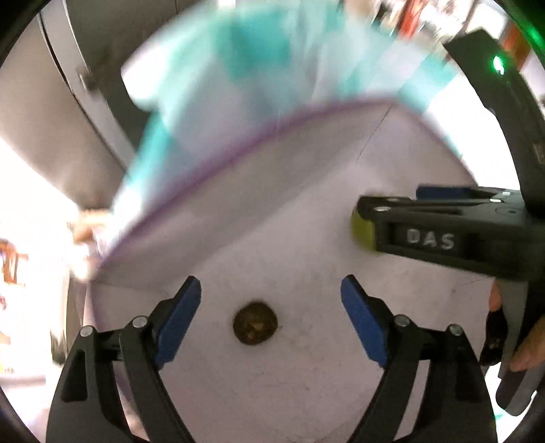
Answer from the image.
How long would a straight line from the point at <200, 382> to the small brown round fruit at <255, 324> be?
9.2 cm
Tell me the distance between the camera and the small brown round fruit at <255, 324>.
18.7 cm
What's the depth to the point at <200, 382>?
16.2 cm
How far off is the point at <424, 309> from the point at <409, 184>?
15.4 cm
